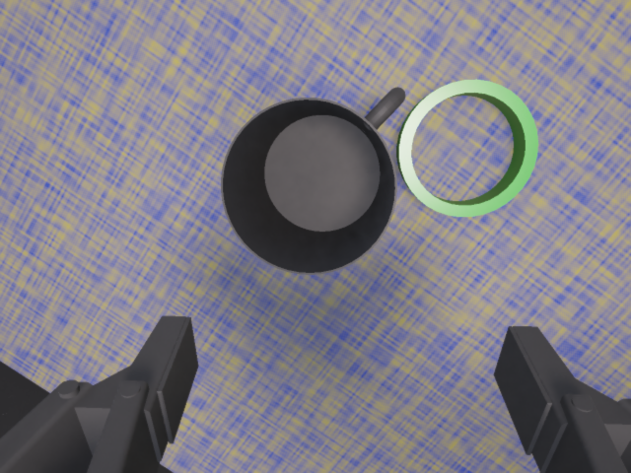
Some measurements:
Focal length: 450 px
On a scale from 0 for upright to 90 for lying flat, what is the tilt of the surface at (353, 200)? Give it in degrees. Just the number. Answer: 90
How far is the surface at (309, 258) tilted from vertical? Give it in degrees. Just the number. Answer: 1
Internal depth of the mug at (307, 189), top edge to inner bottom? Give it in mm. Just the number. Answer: 99
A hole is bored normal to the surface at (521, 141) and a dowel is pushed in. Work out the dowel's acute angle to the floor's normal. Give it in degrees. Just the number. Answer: 89
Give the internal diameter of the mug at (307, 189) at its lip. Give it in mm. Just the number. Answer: 92
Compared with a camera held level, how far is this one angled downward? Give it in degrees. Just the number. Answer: 77
